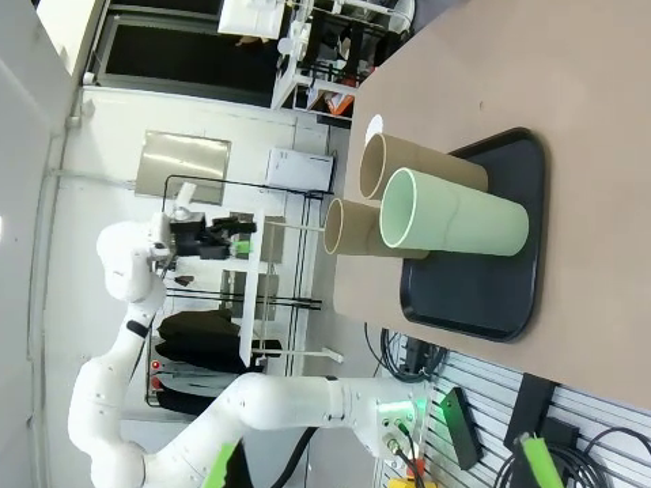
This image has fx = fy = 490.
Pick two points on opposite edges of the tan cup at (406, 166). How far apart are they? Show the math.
Physical span ≈ 16.2 cm
Opposite edges: (360, 166), (480, 166)
Span in the image = 480 − 360 = 120 px
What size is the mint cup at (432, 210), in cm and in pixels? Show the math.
Physical span ≈ 17.3 cm
Opposite edges: (381, 207), (528, 217)
Span in the image = √((528 − 381)² + (217 − 207)²) = 147 px
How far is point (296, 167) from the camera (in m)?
4.28
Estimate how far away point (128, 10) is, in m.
3.91
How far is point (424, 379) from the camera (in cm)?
102.1
